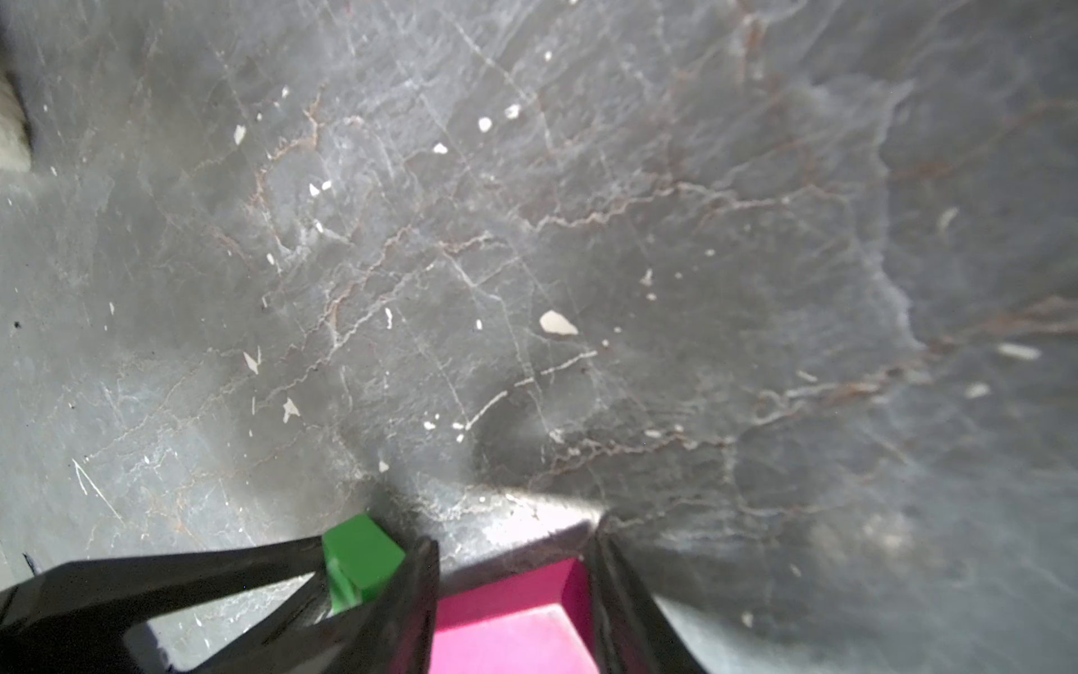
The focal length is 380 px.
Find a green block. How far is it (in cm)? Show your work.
Pixel: (365, 555)
Endpoints: (327, 571), (398, 546)
Apparent size = √((398 - 327)² + (571 - 546)²) = 75 px
Actual size ≈ 2.3 cm
Depth = focal length × actual size / apparent size = 380 × 2.3 / 75 = 11.7 cm
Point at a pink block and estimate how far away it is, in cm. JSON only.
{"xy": [514, 625], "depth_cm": 9.3}
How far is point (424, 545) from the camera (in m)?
0.087
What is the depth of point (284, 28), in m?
0.108
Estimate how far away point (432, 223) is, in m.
0.099
